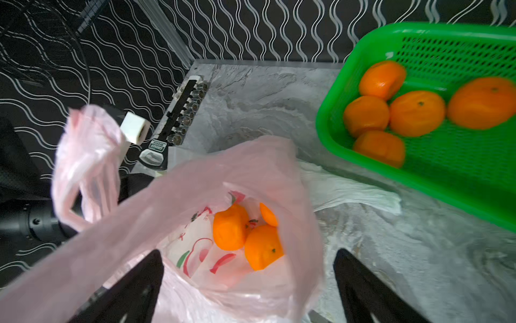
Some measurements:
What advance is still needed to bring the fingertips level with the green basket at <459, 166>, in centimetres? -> 20.6
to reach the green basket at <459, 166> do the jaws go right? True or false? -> true
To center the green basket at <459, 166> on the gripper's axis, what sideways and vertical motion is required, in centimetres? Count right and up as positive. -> (35.0, -5.9)
